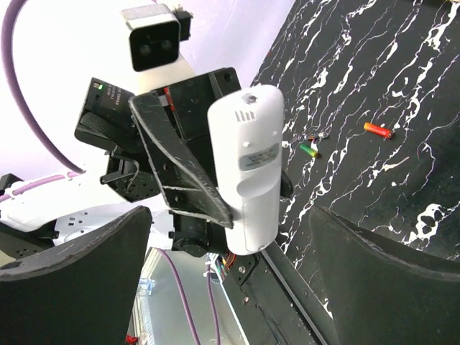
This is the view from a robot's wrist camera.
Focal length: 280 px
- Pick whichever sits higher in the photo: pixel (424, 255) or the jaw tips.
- the jaw tips
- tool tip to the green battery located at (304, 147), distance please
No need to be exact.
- 39cm
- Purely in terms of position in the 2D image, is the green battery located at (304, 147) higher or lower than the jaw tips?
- higher
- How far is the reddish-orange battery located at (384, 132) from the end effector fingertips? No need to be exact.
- 33cm
